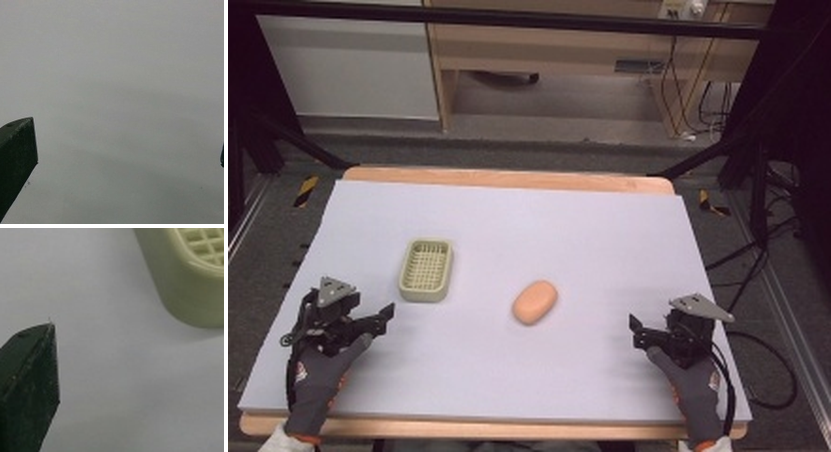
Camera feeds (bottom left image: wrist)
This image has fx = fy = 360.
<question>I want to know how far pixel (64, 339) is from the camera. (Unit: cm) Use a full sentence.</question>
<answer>The camera is separated from pixel (64, 339) by 15.9 centimetres.</answer>
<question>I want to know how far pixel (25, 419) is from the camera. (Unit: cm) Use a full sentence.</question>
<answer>The camera is separated from pixel (25, 419) by 7.8 centimetres.</answer>
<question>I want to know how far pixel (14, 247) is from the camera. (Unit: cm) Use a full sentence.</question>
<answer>The camera is separated from pixel (14, 247) by 18.8 centimetres.</answer>
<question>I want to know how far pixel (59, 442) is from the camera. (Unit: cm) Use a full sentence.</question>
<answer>The camera is separated from pixel (59, 442) by 13.5 centimetres.</answer>
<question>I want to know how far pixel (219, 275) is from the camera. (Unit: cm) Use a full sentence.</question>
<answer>The camera is separated from pixel (219, 275) by 13.9 centimetres.</answer>
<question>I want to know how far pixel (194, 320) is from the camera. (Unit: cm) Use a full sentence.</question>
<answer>The camera is separated from pixel (194, 320) by 16.1 centimetres.</answer>
